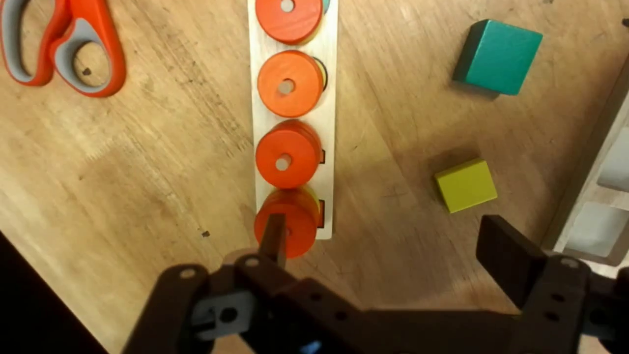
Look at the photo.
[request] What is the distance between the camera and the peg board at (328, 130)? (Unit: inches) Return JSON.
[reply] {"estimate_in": 9.0}
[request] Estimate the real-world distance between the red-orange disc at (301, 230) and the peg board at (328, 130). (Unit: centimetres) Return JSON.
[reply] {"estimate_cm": 6.6}
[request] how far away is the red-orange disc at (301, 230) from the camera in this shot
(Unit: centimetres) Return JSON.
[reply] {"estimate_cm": 20.6}
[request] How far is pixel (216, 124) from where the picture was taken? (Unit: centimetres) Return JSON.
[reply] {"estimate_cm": 24.5}
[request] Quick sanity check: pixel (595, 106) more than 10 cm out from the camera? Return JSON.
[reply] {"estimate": true}
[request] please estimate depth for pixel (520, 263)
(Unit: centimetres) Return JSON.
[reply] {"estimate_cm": 12.9}
